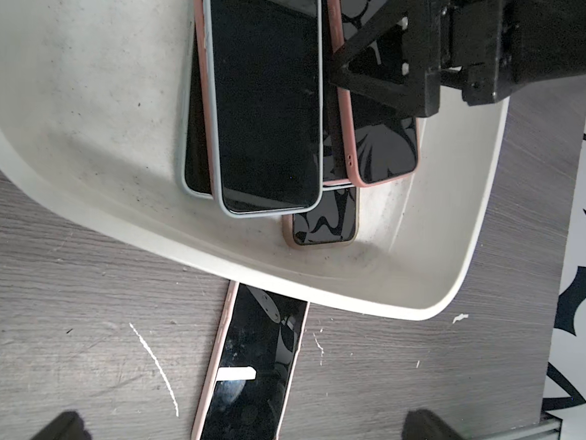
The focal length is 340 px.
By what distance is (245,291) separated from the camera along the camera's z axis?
25.9 cm

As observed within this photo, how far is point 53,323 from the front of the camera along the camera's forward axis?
0.597ft

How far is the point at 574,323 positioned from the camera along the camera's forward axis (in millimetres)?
661

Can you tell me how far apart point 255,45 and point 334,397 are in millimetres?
290

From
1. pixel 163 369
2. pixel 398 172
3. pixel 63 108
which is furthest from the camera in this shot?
pixel 398 172

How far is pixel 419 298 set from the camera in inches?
11.20

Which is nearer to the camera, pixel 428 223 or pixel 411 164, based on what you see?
pixel 411 164

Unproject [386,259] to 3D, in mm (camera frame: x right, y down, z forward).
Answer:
(85, 36, 337)

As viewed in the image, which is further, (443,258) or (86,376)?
(443,258)

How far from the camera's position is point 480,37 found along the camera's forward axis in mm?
192

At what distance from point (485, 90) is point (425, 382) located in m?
0.33

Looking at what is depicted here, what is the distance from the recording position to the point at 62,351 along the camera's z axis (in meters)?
0.18

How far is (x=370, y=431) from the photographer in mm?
358

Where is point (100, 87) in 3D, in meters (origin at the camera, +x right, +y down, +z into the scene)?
(-0.120, -0.077, 0.197)

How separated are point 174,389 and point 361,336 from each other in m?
0.19

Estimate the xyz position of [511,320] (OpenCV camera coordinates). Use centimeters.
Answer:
(30.4, 13.6, 53.5)

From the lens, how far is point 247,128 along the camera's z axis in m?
0.21

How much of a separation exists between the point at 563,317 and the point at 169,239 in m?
0.75

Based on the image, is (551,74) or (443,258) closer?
(551,74)

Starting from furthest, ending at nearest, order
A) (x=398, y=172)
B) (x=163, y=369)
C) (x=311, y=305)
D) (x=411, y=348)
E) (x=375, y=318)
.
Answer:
(x=411, y=348)
(x=375, y=318)
(x=311, y=305)
(x=398, y=172)
(x=163, y=369)

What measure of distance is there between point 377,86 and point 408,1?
0.135 feet

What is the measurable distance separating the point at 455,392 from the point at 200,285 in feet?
1.23

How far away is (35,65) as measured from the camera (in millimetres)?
175
